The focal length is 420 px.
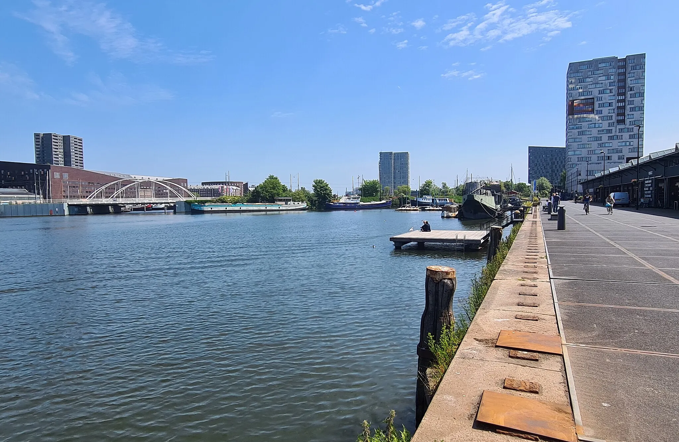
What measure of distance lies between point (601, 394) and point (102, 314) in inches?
596

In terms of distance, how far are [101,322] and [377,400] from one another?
10.2 metres

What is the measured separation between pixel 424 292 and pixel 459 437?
43.9 ft

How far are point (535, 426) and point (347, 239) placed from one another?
3752 centimetres

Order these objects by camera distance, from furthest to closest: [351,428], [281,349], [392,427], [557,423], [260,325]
[260,325] > [281,349] > [351,428] > [392,427] > [557,423]

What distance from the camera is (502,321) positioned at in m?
7.06

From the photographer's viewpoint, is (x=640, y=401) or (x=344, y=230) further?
(x=344, y=230)

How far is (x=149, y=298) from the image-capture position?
17.0 metres

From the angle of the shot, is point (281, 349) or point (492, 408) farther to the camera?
point (281, 349)

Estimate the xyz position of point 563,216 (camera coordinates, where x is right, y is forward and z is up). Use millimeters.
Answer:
(13440, 25125, 298)

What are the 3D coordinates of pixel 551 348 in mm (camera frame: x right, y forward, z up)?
(2844, 5625, -1717)

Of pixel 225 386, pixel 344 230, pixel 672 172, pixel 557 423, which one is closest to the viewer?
pixel 557 423

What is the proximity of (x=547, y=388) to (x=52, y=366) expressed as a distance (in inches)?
432

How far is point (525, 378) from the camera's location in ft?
15.8

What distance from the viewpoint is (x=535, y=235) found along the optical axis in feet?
73.0

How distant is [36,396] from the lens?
8.74 metres

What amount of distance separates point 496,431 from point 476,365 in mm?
1577

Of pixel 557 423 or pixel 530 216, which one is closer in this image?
pixel 557 423

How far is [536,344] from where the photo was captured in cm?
585

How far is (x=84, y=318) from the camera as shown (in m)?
14.3

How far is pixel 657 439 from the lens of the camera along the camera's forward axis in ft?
12.1

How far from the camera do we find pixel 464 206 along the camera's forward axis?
65.4 m

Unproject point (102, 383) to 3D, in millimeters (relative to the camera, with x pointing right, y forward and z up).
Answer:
(-5233, 9250, -3577)
